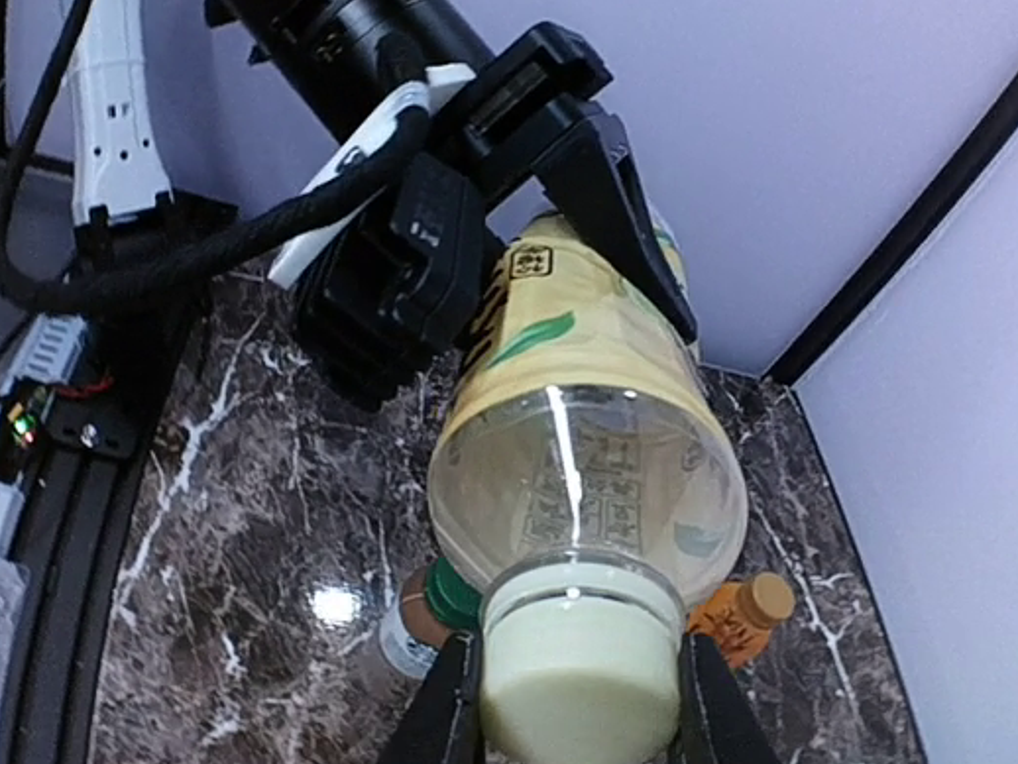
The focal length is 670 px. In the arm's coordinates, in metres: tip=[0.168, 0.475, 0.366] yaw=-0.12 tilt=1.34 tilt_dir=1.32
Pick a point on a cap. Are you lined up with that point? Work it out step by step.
Cap: at (580, 654)
Spot straight below the gripper: (579, 664)
Gap right in the image ≈ -0.007 m
Gap up in the image ≈ -0.005 m
Image right, in the arm's axes = (cos(yaw), sin(yaw)) = (cos(-0.12), sin(-0.12)) = (0.993, -0.120)
Image up, in the arm's axes = (-sin(yaw), cos(yaw)) = (0.120, 0.993)
Move = gap right × image right + gap up × image up = -0.007 × (0.993, -0.120) + (-0.005) × (0.120, 0.993) = (-0.008, -0.004) m
Target = tip + move = (0.168, 0.475) + (-0.008, -0.004) = (0.160, 0.471) m
Distance to move = √((-0.008)² + (-0.004)²) = 0.009 m
Lined up (within 0.02 m)? 0.009 < 0.02, so yes
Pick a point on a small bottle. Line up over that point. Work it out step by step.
Small bottle: at (741, 615)
Spot straight below the gripper: (579, 664)
Gap right in the image ≈ 0.262 m
Gap up in the image ≈ 0.159 m
Image right, in the arm's axes = (cos(yaw), sin(yaw)) = (cos(-0.12), sin(-0.12)) = (0.993, -0.120)
Image up, in the arm's axes = (-sin(yaw), cos(yaw)) = (0.120, 0.993)
Move = gap right × image right + gap up × image up = 0.262 × (0.993, -0.120) + 0.159 × (0.120, 0.993) = (0.279, 0.126) m
Target = tip + move = (0.168, 0.475) + (0.279, 0.126) = (0.447, 0.601) m
Distance to move = √(0.279² + 0.126²) = 0.306 m
Lined up already (within 0.02 m)? 0.306 ≥ 0.02, so no
